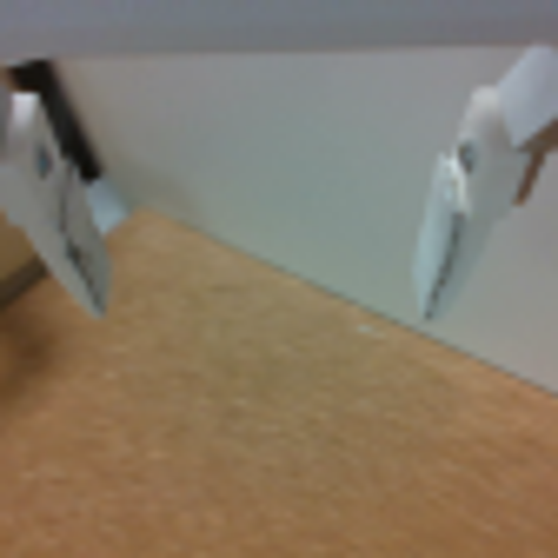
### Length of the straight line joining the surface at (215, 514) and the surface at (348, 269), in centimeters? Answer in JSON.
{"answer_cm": 17.4}

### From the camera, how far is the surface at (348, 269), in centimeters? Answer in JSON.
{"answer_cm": 46.1}

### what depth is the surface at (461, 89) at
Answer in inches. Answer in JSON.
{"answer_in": 11.8}

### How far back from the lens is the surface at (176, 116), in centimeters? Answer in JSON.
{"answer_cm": 47.6}

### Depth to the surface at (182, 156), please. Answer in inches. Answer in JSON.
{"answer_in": 19.9}

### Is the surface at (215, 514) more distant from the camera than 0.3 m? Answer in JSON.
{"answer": true}

